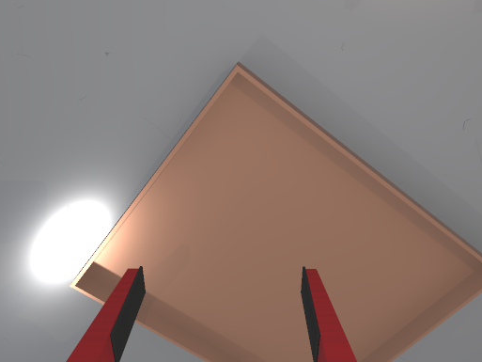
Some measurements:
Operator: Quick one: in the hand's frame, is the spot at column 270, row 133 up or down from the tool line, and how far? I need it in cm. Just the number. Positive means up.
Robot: 2.5
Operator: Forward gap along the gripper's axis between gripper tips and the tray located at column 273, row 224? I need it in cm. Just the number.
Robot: 10.7
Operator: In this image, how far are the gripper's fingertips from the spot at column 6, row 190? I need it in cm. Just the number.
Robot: 20.5
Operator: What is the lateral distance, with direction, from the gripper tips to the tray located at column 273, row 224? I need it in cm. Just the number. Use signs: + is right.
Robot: 2.9
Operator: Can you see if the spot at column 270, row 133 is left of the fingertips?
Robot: no
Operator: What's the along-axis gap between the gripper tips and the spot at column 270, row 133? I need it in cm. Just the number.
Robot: 10.7
